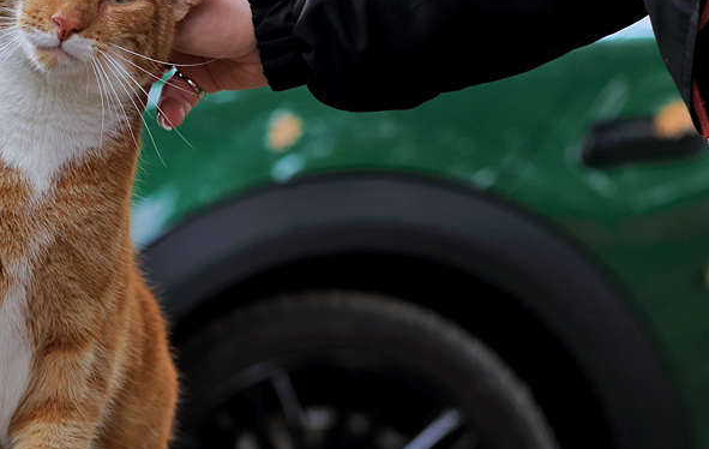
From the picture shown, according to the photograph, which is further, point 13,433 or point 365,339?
point 365,339

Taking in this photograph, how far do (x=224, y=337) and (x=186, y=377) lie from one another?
0.35ft

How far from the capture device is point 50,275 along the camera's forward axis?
1.76 meters

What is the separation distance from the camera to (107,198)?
5.95 ft

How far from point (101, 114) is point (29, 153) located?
0.11 metres

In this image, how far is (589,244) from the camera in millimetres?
2945

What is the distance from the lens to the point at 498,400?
113 inches

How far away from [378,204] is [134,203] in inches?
18.9

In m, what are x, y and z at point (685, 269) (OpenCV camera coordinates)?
(0.65, 0.09, 2.97)

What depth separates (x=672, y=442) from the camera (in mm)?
2971

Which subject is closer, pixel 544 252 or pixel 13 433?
pixel 13 433

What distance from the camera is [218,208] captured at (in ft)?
9.29

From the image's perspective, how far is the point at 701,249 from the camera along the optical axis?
2971 millimetres

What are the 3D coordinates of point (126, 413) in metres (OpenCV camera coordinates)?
(-0.32, 0.26, 2.01)

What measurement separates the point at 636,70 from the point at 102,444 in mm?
1500

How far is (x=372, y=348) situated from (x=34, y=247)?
1207mm

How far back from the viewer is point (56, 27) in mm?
1758

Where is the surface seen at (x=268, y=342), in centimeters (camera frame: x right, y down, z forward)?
(-17, 23, 282)

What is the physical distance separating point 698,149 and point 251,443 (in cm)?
107

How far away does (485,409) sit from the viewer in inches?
113
